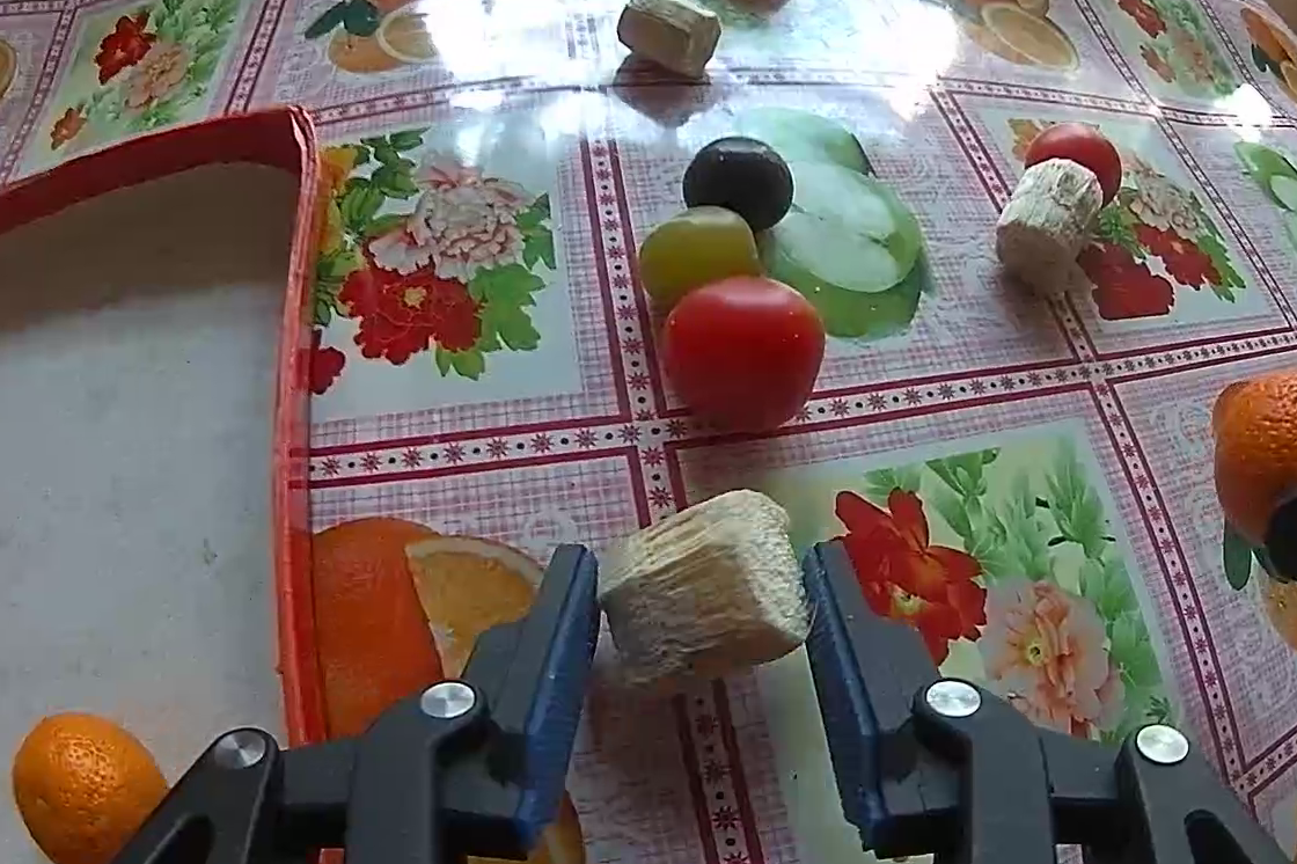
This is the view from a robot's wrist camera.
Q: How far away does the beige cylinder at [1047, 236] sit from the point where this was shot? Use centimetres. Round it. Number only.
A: 17
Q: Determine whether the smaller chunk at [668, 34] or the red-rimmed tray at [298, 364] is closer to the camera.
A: red-rimmed tray
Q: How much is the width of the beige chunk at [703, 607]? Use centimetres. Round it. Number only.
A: 3
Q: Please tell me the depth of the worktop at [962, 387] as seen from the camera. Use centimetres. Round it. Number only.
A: 17
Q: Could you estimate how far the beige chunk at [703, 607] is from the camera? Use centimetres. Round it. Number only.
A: 10
